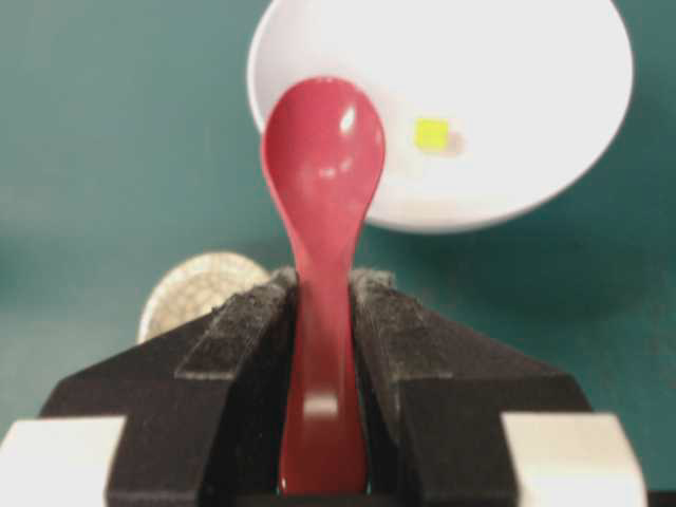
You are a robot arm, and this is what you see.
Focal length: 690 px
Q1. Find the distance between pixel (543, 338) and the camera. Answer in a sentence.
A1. I'd estimate 304 mm.

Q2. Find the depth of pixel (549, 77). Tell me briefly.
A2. Estimated at 327 mm.

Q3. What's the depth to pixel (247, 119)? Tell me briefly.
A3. Close to 366 mm.

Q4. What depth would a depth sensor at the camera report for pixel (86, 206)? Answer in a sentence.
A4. I'd say 352 mm.

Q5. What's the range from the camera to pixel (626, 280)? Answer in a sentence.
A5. It's about 312 mm away.

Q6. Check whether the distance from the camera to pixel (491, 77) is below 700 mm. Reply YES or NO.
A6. YES

